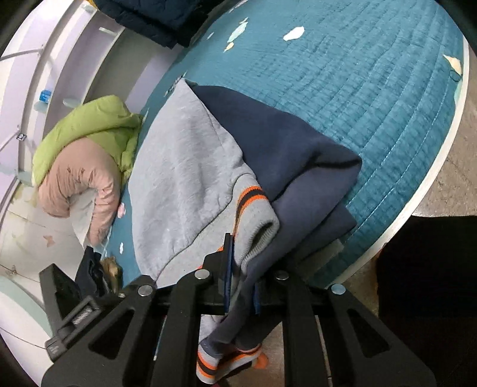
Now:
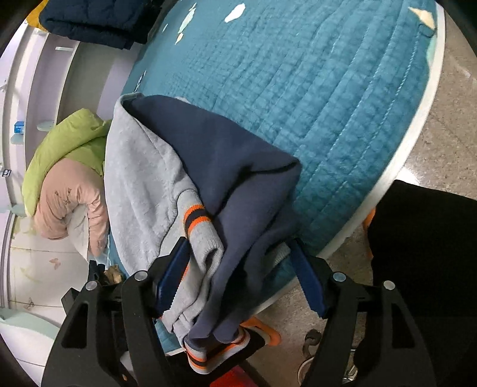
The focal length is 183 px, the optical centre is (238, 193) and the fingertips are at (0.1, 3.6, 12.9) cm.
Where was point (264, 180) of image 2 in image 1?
[326, 173]
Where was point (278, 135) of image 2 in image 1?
[341, 142]
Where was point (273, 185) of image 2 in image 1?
[335, 178]
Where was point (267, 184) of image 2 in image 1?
[329, 177]
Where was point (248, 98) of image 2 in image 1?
[312, 108]
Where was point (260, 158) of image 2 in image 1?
[328, 149]
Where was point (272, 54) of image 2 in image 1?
[334, 76]
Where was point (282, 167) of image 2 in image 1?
[346, 162]
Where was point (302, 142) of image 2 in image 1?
[362, 151]
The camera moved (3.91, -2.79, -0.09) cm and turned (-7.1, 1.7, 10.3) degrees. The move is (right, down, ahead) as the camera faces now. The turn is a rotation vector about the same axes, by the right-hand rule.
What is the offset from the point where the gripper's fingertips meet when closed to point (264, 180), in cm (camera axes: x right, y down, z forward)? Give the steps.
Same point in image 1: (326, 173)
Lens distortion: too large to triangulate
Depth ≈ 11.3 cm
Right of the camera = (x - centre x) * depth / focal length = (264 - 238) * 11.3 / 183 = 1.6 cm
Down from the camera = (y - centre y) * depth / focal length = (180 - 193) * 11.3 / 183 = -0.8 cm
Offset = (right, down, depth) - fingertips = (1.6, -0.8, 11.3) - (0.1, 3.6, 12.9) = (1.5, -4.4, -1.6) cm
Between the fingers? no
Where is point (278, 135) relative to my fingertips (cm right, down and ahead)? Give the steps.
Same point in image 1: (341, 142)
Lens distortion: too large to triangulate
Depth ≈ 12.2 cm
Right of the camera ≈ 2.8 cm
Down from the camera ≈ -4.1 cm
Offset = (right, down, depth) - fingertips = (2.8, -4.1, 12.2) - (0.1, 3.6, 12.9) = (2.7, -7.7, -0.7) cm
Between the fingers? no
